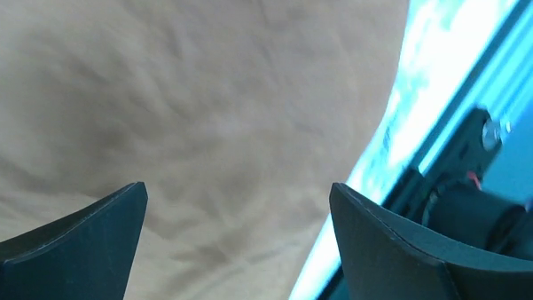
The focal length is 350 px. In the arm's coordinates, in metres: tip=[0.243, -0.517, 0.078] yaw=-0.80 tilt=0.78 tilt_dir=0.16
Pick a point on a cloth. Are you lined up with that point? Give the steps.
Cloth: at (212, 66)
Spot straight below the gripper: (191, 157)
Offset right in the picture ~ 0.013 m
Offset up in the picture ~ 0.050 m
Picture right, in the arm's axes = (cos(yaw), sin(yaw)) = (cos(-0.80), sin(-0.80)) = (0.697, -0.717)
Picture up, in the arm's axes = (-sin(yaw), cos(yaw)) = (0.717, 0.697)
Move = offset right * picture right + offset up * picture up = 0.013 * (0.697, -0.717) + 0.050 * (0.717, 0.697) = (0.045, 0.026) m
New position = tip + move = (0.243, -0.517) + (0.045, 0.026) = (0.288, -0.491) m
Length of the move = sqrt(0.045**2 + 0.026**2) = 0.052 m
Lined up (within 0.02 m)? 0.052 >= 0.02, so no
